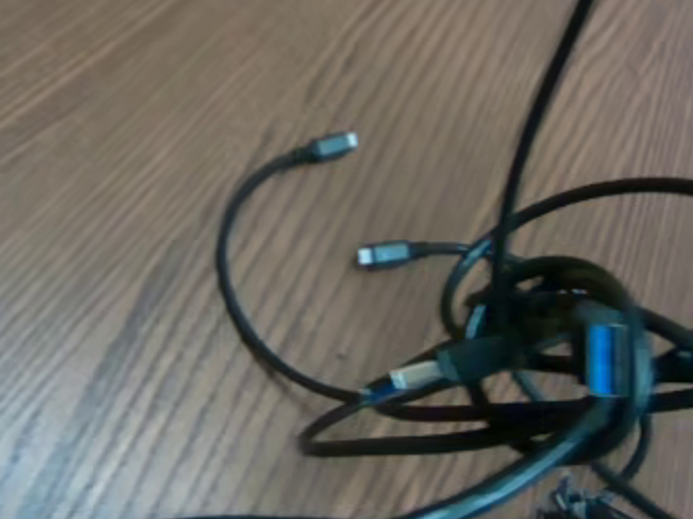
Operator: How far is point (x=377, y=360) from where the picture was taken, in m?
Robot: 0.311m, roughly.
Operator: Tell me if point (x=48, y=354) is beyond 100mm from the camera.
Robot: yes
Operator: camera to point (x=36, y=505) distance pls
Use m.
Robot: I'd say 0.222m.
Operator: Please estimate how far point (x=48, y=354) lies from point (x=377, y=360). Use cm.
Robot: Around 14.5cm, point to point.
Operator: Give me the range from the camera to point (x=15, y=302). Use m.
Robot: Roughly 0.254m from the viewpoint.
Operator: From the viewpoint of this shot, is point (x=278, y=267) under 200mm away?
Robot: no
